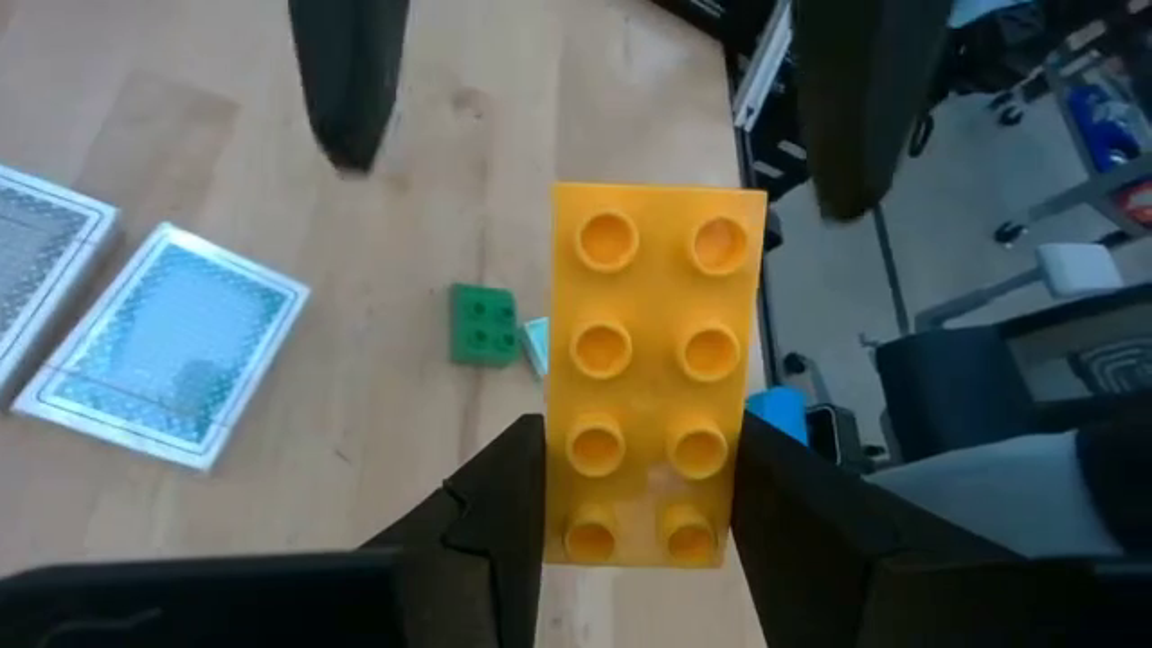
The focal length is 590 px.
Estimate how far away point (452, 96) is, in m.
0.383
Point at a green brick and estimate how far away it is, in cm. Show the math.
Pixel: (481, 324)
Opposite edges: (486, 287), (486, 366)
Apparent size = 366 - 287 = 79 px
True size ≈ 4.5 cm
Depth = focal length · true size / apparent size = 590 · 4.5 / 79 = 33.6 cm
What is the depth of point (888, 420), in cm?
124.4
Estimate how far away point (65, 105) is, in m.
0.263
